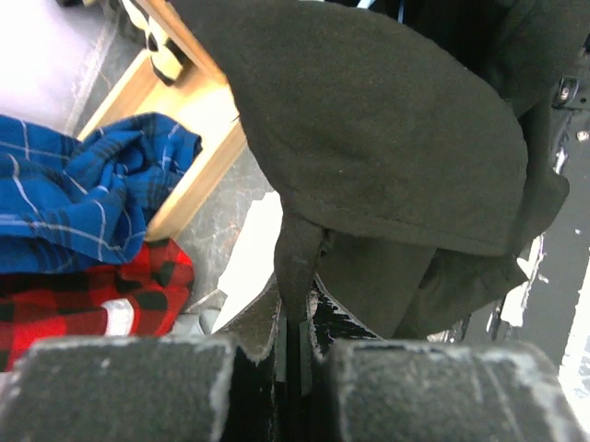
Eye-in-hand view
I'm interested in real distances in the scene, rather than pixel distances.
How much distance lies between the spot at column 367, row 59 and the spot at column 241, row 321, point to point? A rough figure will do. Reply in plain English.
Answer:
Measured point to point, the spot at column 367, row 59 and the spot at column 241, row 321 are 3 inches apart.
What's the distance from my viewpoint to the spot at column 321, row 88? A rough figure will do. Reply in plain English.
Answer:
The z-distance from the camera to the spot at column 321, row 88 is 3 inches.
How far is the spot at column 515, row 244 located from the spot at column 60, row 196? A rough figure will do. Reply in plain English.
Answer:
The distance separating the spot at column 515, row 244 and the spot at column 60, row 196 is roughly 19 inches.
Estimate, in the real 3D scene, the distance from the spot at column 321, row 88 to the spot at column 223, row 235. A rough figure will do. Reply in plain English.
Answer:
A string stretched from the spot at column 321, row 88 to the spot at column 223, row 235 would measure 18 inches.
Which one is closer up, the spot at column 60, row 196 or the spot at column 241, row 321? Reply in plain English.
Answer:
Out of the spot at column 60, row 196 and the spot at column 241, row 321, closest to the camera is the spot at column 241, row 321.
the spot at column 367, row 59 further than 6 inches from cam
(Y/N)
Answer:
N
Find the depth of the spot at column 287, row 73. A rough figure will do. Reply in plain English.
Answer:
From the viewpoint of this photo, the spot at column 287, row 73 is 3 inches away.
